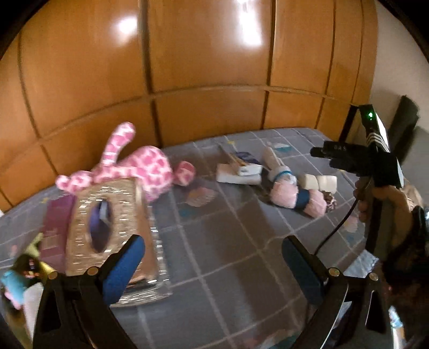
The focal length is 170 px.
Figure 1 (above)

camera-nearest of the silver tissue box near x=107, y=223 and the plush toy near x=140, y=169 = the silver tissue box
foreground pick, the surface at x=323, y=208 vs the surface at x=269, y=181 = the surface at x=323, y=208
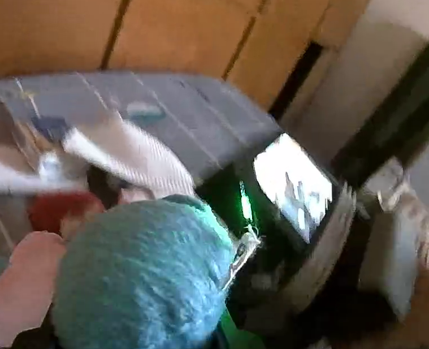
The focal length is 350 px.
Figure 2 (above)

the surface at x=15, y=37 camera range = 395 millimeters
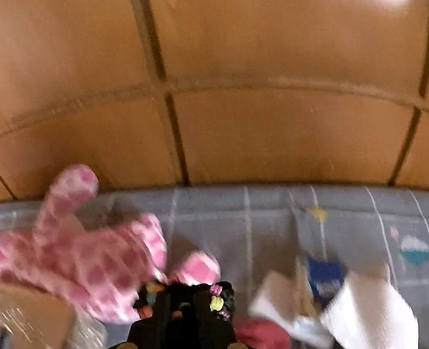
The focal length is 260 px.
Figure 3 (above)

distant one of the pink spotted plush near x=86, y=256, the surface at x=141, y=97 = the surface at x=141, y=97
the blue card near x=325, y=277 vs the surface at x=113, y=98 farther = the surface at x=113, y=98
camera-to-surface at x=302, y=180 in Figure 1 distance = 345 millimeters
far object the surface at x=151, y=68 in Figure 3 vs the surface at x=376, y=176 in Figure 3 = the surface at x=376, y=176 in Figure 3
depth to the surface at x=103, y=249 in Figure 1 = 139 millimeters
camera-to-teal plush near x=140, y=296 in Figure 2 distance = 82 millimeters
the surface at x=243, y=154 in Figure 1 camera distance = 382 millimeters
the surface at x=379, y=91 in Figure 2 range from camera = 1191 millimeters
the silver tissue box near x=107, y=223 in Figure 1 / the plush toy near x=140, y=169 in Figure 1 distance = 104 millimeters
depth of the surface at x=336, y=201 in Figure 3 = 356 millimeters
